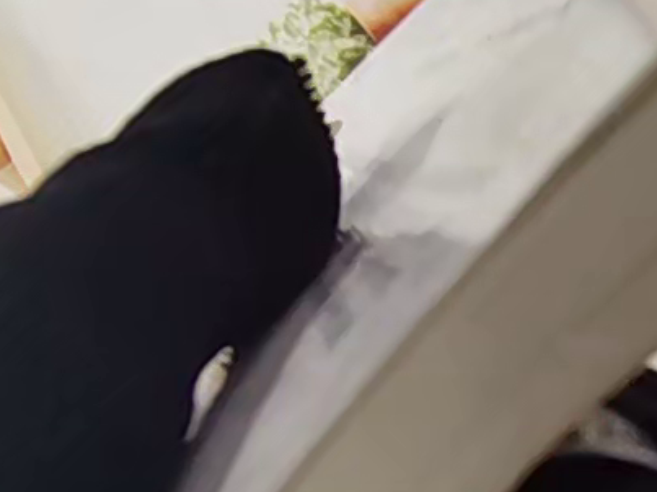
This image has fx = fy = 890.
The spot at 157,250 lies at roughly 7.3 centimetres from the camera.
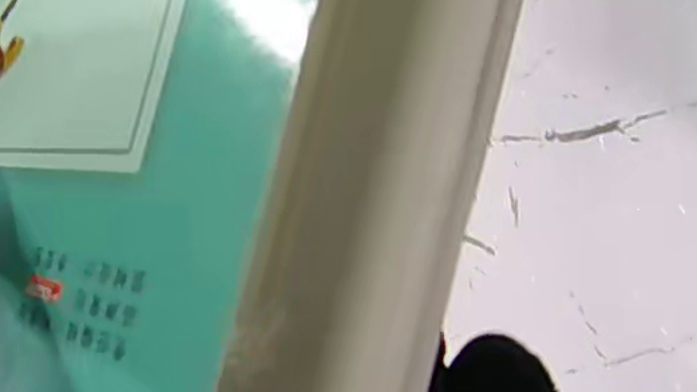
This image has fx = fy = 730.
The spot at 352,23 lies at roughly 7.7 centimetres from the camera.
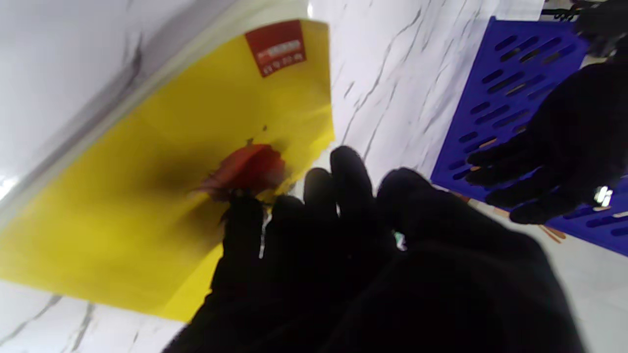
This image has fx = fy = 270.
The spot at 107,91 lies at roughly 8.5 centimetres from the camera.
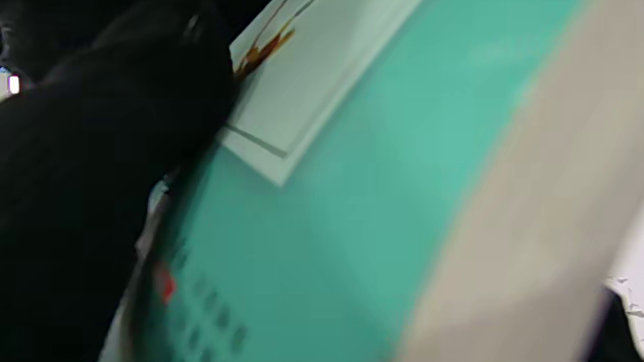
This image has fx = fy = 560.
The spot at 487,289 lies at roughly 4.9 centimetres from the camera.
